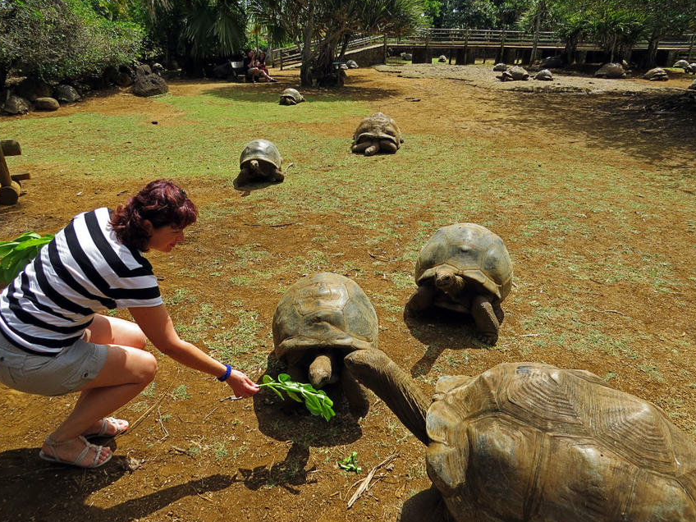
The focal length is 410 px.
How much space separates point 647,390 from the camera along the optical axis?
9.56 feet

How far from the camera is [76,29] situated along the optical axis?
1465cm

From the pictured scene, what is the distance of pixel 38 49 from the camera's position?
1321 centimetres

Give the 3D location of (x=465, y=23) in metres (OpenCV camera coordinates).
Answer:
(13.92, -28.07, 48.81)

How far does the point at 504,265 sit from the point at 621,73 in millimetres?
27263

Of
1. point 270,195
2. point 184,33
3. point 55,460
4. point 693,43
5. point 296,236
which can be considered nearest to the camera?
point 55,460

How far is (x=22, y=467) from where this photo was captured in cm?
223

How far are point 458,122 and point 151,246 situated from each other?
11.7m

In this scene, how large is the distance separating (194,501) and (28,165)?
8.75m

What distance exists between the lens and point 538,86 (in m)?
19.5

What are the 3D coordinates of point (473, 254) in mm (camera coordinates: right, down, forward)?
(1070, -52, 3509)

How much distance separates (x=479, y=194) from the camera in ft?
21.9

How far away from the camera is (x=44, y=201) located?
6.31 m

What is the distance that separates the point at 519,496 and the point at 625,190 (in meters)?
6.98

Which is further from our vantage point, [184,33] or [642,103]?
[184,33]

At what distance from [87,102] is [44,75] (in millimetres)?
1374

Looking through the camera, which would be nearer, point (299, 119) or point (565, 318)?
point (565, 318)

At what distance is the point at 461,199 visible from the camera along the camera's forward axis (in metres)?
6.46

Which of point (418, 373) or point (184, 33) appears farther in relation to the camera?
point (184, 33)

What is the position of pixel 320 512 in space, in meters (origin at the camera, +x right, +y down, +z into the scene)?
(-0.14, 1.31, 2.11)

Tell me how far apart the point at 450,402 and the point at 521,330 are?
192cm

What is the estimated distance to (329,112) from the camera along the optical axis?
1403 centimetres

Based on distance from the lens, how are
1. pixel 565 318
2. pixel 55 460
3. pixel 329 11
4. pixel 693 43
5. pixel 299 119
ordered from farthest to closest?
pixel 693 43, pixel 329 11, pixel 299 119, pixel 565 318, pixel 55 460
